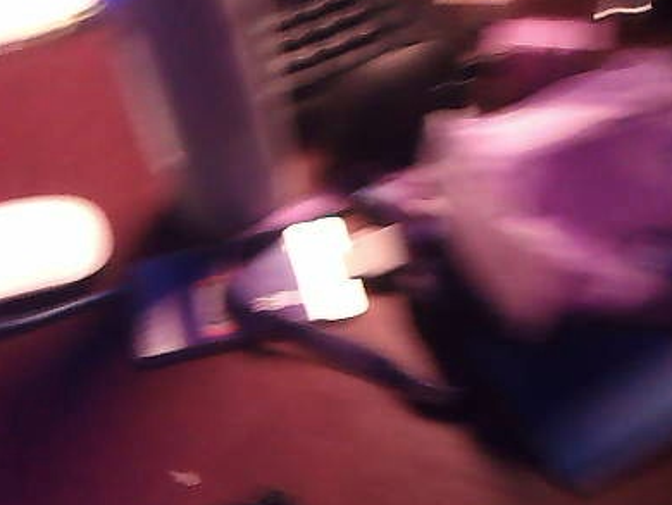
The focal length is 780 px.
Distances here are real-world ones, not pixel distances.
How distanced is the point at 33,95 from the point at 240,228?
188 mm

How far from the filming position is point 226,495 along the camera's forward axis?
340 mm

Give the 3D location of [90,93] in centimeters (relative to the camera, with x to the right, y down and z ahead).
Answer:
(-15.2, -9.8, 51.9)

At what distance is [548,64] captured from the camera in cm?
46.2

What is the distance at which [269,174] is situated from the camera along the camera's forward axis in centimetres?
40.7

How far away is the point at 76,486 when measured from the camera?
34.9 cm

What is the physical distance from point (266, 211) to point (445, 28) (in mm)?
169

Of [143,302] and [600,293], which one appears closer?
[600,293]

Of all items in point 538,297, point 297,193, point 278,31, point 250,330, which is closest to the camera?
point 538,297

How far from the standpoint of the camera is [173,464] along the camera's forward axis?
352mm

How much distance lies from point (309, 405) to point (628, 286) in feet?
0.51

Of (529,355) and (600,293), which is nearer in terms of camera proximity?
(600,293)

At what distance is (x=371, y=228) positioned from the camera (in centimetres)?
42.4

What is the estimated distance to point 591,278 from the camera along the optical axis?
1.052ft

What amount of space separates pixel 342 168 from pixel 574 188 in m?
0.16

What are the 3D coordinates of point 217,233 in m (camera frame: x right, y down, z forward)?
(-0.062, -0.010, 0.427)

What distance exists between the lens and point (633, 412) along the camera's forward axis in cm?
33.7

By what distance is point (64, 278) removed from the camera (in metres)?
0.41

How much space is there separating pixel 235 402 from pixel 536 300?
0.485ft

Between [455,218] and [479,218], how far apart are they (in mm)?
27

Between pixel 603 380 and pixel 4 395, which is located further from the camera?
pixel 4 395

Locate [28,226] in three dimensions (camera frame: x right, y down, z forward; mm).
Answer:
(-159, -13, 431)

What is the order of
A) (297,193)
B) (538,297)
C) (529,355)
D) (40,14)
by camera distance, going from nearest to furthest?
(538,297) < (529,355) < (297,193) < (40,14)
